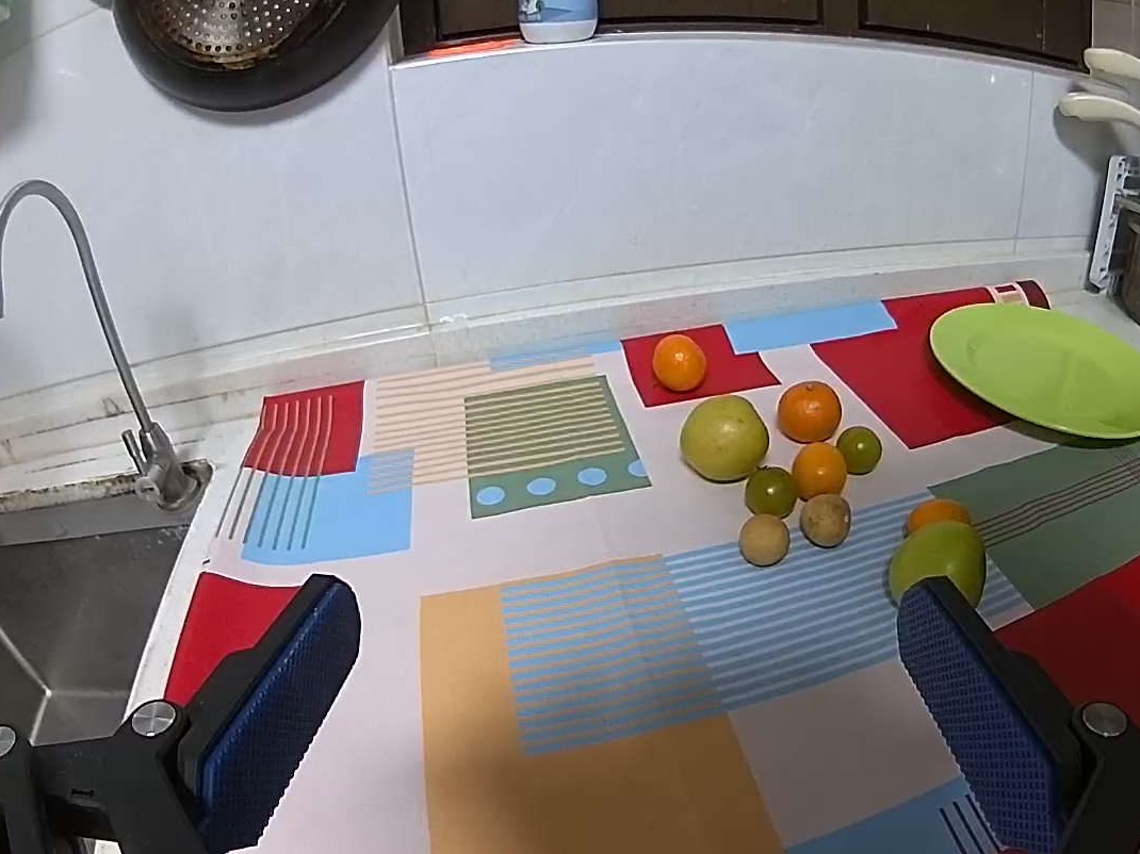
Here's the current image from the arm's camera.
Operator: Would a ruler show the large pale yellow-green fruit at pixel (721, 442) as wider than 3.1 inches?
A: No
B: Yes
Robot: A
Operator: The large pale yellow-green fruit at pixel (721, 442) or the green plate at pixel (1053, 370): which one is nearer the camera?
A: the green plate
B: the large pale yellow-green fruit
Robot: B
